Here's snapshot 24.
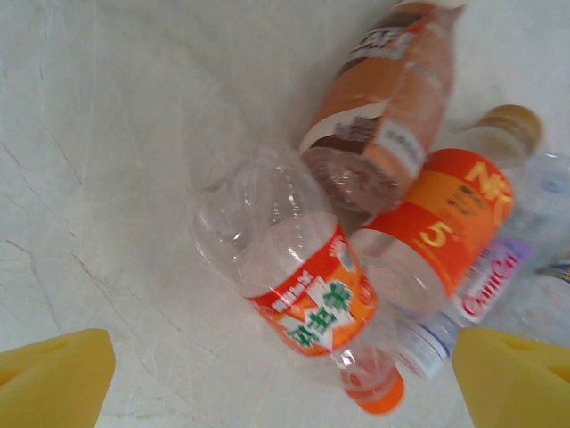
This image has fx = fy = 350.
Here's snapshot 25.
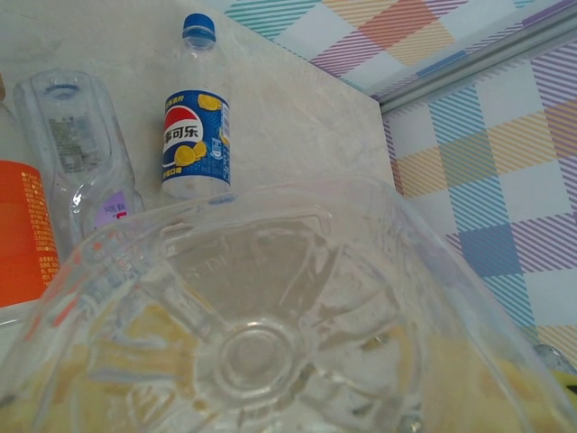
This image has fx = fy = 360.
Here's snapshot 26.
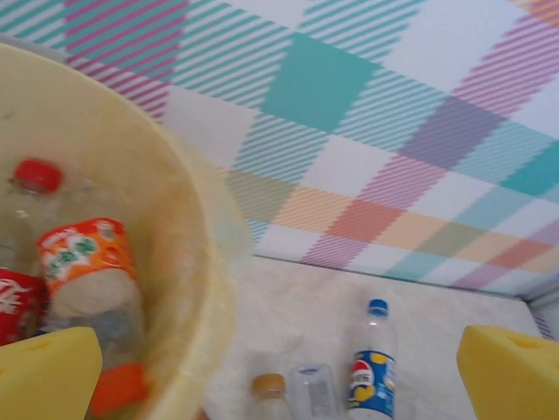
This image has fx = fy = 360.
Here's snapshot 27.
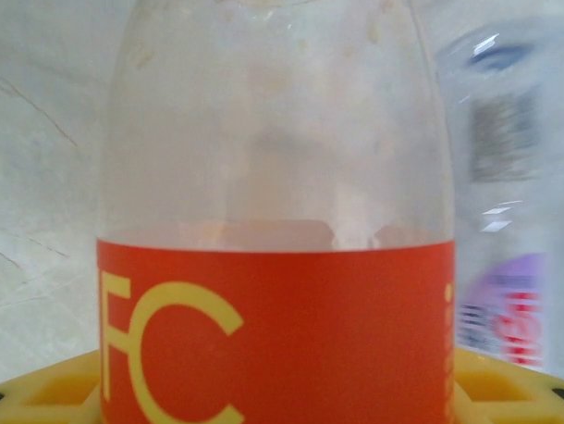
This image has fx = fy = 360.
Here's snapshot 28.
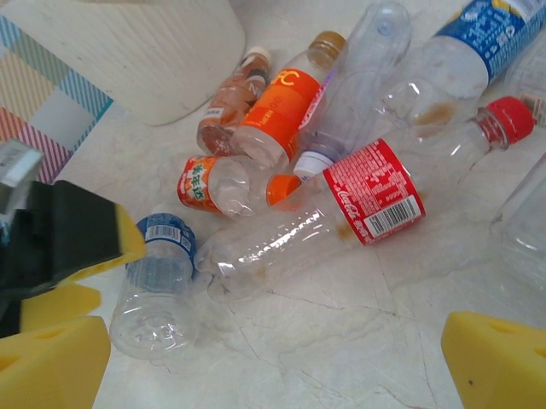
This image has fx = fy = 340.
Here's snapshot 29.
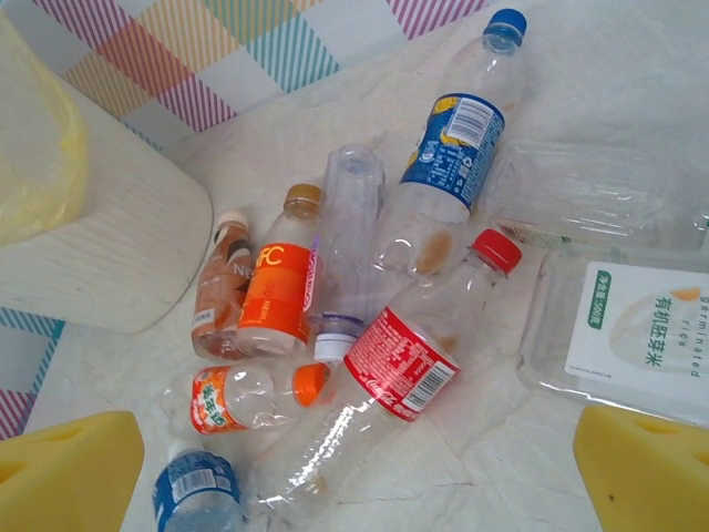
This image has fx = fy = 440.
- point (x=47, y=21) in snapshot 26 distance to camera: 276 mm
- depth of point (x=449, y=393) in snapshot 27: 61 mm
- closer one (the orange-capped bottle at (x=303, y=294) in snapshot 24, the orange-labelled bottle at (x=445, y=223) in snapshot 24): the orange-capped bottle
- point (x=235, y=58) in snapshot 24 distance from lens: 179 mm
